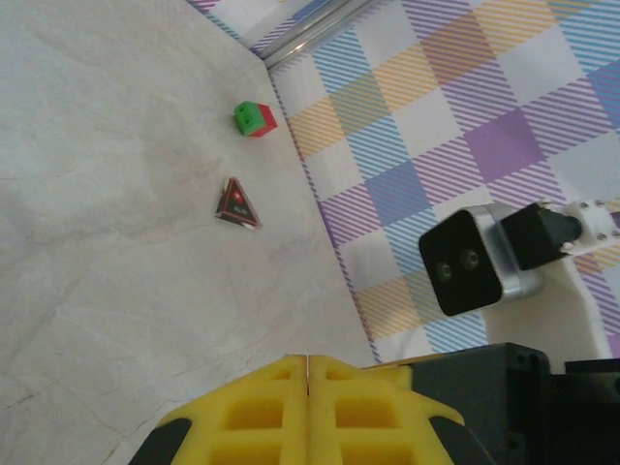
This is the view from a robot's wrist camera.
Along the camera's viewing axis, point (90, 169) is 27 centimetres out.
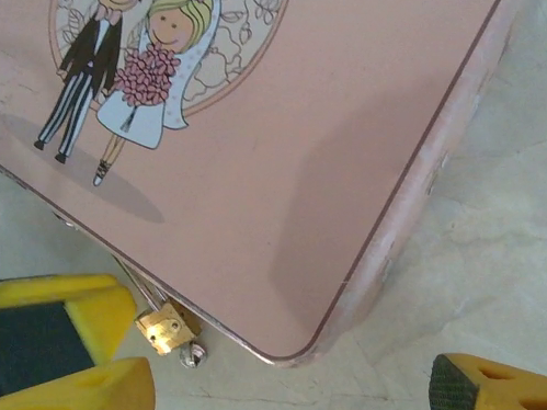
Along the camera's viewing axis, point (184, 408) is 24 centimetres out.
